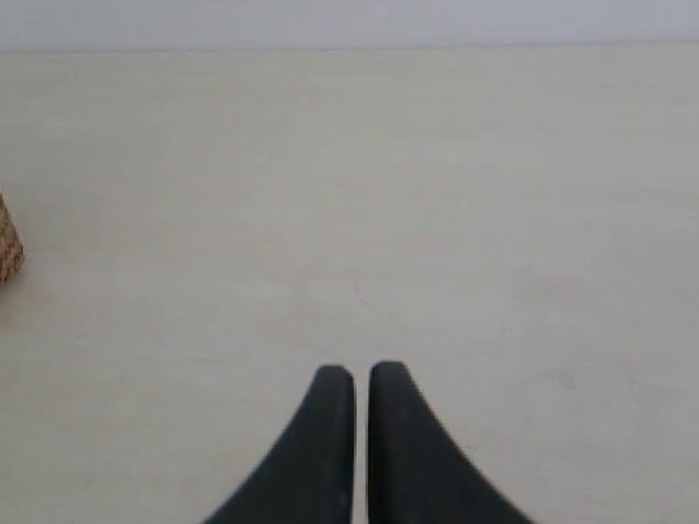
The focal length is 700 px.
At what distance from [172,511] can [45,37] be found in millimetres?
611

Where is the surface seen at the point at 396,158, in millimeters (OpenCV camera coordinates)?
(34, -76, 513)

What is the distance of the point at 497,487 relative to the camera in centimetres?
30.2

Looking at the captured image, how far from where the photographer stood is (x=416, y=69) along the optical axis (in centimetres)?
62.6

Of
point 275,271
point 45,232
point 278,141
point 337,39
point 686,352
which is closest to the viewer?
point 686,352

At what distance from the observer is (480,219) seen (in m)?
0.44

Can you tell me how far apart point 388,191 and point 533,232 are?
0.341 ft

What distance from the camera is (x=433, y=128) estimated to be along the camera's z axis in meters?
0.54

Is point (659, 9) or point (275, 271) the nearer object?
point (275, 271)

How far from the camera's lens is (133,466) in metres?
0.33

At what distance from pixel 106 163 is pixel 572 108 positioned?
0.36 m

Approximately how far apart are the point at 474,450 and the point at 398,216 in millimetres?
181

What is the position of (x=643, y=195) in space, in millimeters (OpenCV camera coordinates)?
(187, -42, 445)

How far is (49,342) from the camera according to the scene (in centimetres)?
40.1

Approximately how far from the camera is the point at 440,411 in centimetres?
33.4

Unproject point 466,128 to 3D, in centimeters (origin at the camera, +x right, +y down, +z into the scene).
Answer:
(8.9, -10.3, 53.5)

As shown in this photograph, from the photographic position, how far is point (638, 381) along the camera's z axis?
0.34 metres

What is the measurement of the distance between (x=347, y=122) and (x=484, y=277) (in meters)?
0.22

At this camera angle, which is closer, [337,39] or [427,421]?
[427,421]

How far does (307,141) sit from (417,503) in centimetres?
48.6

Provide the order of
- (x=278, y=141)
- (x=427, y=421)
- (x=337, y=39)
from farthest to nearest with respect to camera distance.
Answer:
(x=337, y=39), (x=278, y=141), (x=427, y=421)

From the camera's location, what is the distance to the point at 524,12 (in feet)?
2.02

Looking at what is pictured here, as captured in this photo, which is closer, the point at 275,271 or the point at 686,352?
the point at 686,352
